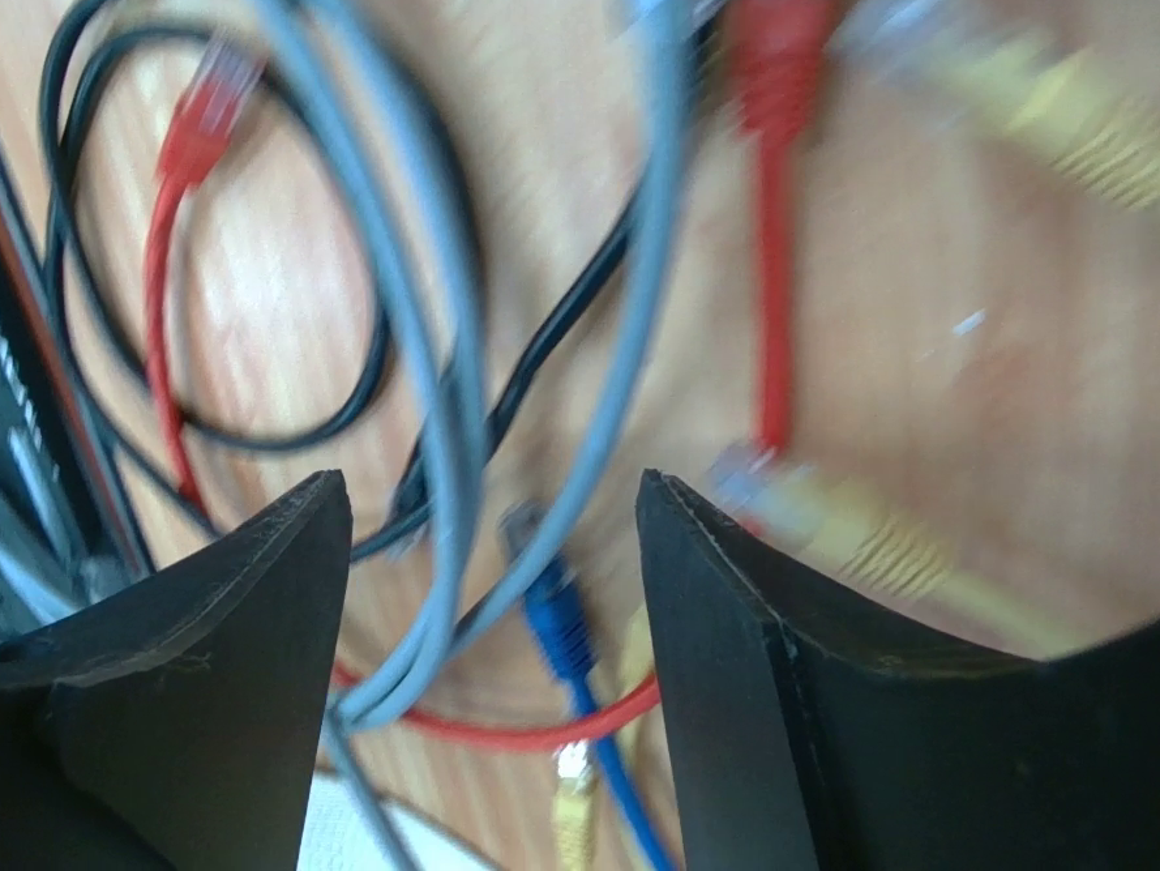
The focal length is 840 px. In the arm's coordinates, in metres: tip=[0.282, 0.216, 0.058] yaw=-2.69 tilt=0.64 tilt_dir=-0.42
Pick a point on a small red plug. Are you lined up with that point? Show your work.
Small red plug: pixel (226, 76)
Spot straight below the gripper: (581, 401)
Error right in the image ≈ -0.091 m
Error up in the image ≈ 0.067 m
Image right, in the arm's axes = (cos(yaw), sin(yaw)) = (cos(-2.69), sin(-2.69)) = (-0.900, -0.436)
Image up, in the arm's axes = (-sin(yaw), cos(yaw)) = (0.436, -0.900)
Move = error right * image right + error up * image up = -0.091 * (-0.900, -0.436) + 0.067 * (0.436, -0.900) = (0.111, -0.021) m
Target = tip + move = (0.282, 0.216) + (0.111, -0.021) = (0.393, 0.195) m
Distance to move = sqrt(0.111^2 + (-0.021)^2) = 0.113 m
Lined up (within 0.02 m)? 0.113 >= 0.02, so no
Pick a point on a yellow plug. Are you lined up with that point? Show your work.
Yellow plug: pixel (1039, 98)
Spot straight below the gripper: (581, 401)
Error right in the image ≈ 0.075 m
Error up in the image ≈ 0.065 m
Image right, in the arm's axes = (cos(yaw), sin(yaw)) = (cos(-2.69), sin(-2.69)) = (-0.900, -0.436)
Image up, in the arm's axes = (-sin(yaw), cos(yaw)) = (0.436, -0.900)
Move = error right * image right + error up * image up = 0.075 * (-0.900, -0.436) + 0.065 * (0.436, -0.900) = (-0.039, -0.091) m
Target = tip + move = (0.282, 0.216) + (-0.039, -0.091) = (0.243, 0.125) m
Distance to move = sqrt((-0.039)^2 + (-0.091)^2) = 0.099 m
Lined up (within 0.02 m)? 0.099 >= 0.02, so no
